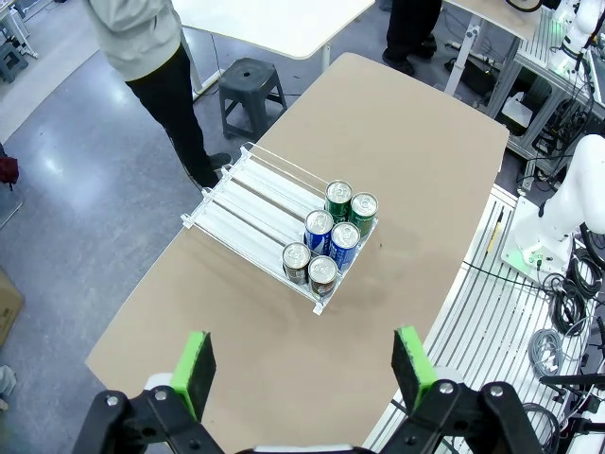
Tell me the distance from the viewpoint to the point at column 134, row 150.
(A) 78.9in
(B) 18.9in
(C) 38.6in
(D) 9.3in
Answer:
(A) 78.9in
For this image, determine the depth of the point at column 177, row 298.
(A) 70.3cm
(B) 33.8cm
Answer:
(A) 70.3cm
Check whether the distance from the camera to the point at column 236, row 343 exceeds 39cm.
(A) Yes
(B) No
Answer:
(A) Yes
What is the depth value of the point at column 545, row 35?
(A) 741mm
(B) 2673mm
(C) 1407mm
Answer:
(C) 1407mm
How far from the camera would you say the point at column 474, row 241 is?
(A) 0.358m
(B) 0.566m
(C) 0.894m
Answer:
(C) 0.894m
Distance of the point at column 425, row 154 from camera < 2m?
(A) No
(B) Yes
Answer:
(B) Yes
